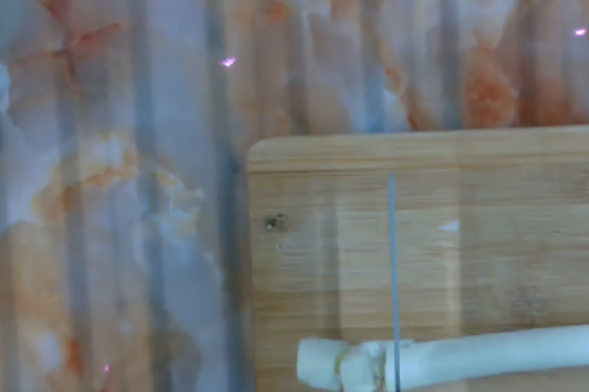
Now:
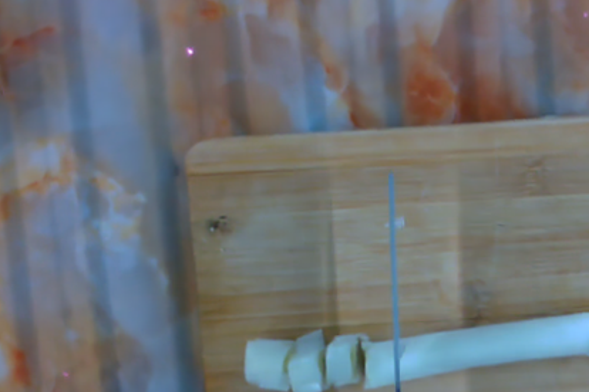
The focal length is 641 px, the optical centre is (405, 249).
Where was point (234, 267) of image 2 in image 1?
[289, 265]
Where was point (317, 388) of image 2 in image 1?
[369, 388]
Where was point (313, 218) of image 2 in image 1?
[369, 218]
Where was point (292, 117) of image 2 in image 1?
[351, 117]
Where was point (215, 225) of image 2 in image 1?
[272, 222]
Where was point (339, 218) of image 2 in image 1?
[395, 219]
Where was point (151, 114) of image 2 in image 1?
[213, 111]
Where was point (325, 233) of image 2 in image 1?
[380, 234]
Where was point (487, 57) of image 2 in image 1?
[547, 62]
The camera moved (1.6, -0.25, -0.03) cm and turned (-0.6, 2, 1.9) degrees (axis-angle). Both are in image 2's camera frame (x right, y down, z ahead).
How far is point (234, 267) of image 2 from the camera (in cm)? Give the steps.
Match in image 1: (289, 265)
Lens distortion: small
Without the rotation = (289, 265) rotated by (0.6, -2, -1.9) degrees = (266, 263)
Parallax in x = 266 - 234 = 32 px
Pixels from centre = 266 - 405 = -139 px
Depth = (focal length · move right - pixels from centre · move ahead) / parallax = (641 · 1.6 - (-139) · (-0.03)) / 32 = (1025.6 - 4.17) / 32 = 1021.43 / 32 = 31.9 cm
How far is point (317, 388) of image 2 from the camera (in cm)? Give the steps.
Match in image 1: (369, 388)
Lens distortion: small
Without the rotation = (369, 388) rotated by (0.6, -2, -1.9) degrees = (351, 383)
Parallax in x = 351 - 317 = 34 px
Pixels from centre = 351 - 405 = -54 px
Depth = (focal length · move right - pixels from centre · move ahead) / parallax = (641 · 1.6 - (-54) · (-0.03)) / 34 = (1025.6 - 1.62) / 34 = 1023.98 / 34 = 30.1 cm
